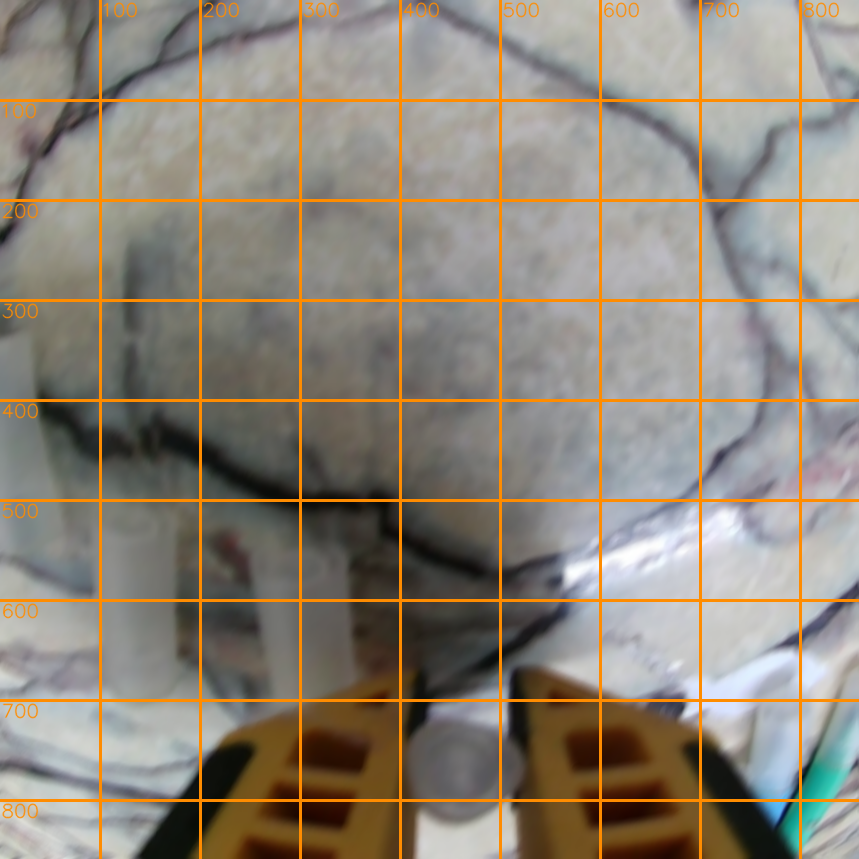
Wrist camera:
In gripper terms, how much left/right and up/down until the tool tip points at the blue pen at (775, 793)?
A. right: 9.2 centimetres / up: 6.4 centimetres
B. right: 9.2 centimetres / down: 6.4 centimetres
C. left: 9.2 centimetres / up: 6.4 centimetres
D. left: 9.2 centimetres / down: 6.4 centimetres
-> B. right: 9.2 centimetres / down: 6.4 centimetres
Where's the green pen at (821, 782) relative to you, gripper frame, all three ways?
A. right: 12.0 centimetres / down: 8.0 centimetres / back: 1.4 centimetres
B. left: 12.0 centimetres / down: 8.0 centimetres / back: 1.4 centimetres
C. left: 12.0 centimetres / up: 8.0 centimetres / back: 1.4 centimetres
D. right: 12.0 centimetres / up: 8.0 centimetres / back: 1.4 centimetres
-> A. right: 12.0 centimetres / down: 8.0 centimetres / back: 1.4 centimetres
